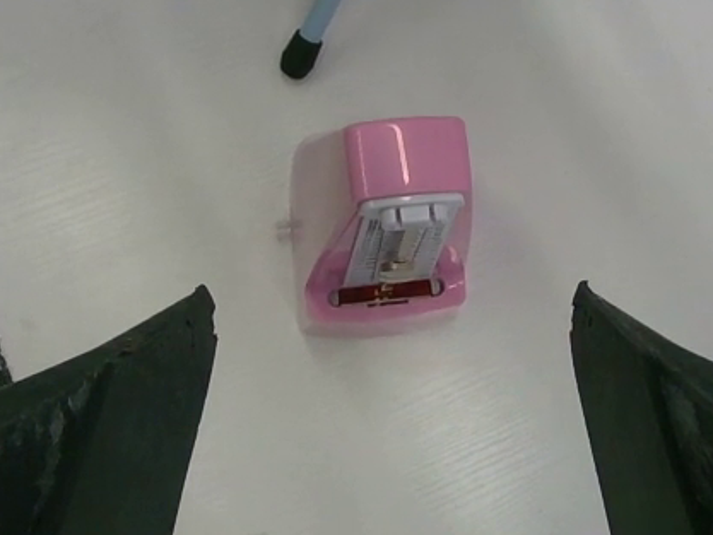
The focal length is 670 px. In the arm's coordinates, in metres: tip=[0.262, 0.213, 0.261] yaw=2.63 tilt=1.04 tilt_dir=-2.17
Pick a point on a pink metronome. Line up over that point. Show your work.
Pink metronome: at (382, 187)
Where the gripper would land: (352, 321)
Gap right in the picture ≈ 0.003 m
Gap up in the picture ≈ 0.038 m
Picture right, in the arm's axes = (cos(yaw), sin(yaw)) = (cos(2.63), sin(2.63)) = (-0.872, 0.490)
Picture up, in the arm's axes = (-sin(yaw), cos(yaw)) = (-0.490, -0.872)
Move = gap right · picture right + gap up · picture up = 0.003 · (-0.872, 0.490) + 0.038 · (-0.490, -0.872) = (-0.021, -0.032) m
New position = tip + move = (0.262, 0.213) + (-0.021, -0.032) = (0.241, 0.181) m
Length of the move = √((-0.021)² + (-0.032)²) = 0.038 m
Lined up before the move (within 0.02 m)? 0.038 ≥ 0.02, so no
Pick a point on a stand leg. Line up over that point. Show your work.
Stand leg: at (301, 53)
Where the gripper would land: (352, 321)
Gap right in the picture ≈ -0.028 m
Gap up in the picture ≈ 0.155 m
Picture right, in the arm's axes = (cos(yaw), sin(yaw)) = (cos(2.63), sin(2.63)) = (-0.872, 0.490)
Picture up, in the arm's axes = (-sin(yaw), cos(yaw)) = (-0.490, -0.872)
Move = gap right · picture right + gap up · picture up = -0.028 · (-0.872, 0.490) + 0.155 · (-0.490, -0.872) = (-0.052, -0.149) m
New position = tip + move = (0.262, 0.213) + (-0.052, -0.149) = (0.210, 0.064) m
Length of the move = √((-0.052)² + (-0.149)²) = 0.158 m
Lined up before the move (within 0.02 m)? 0.158 ≥ 0.02, so no
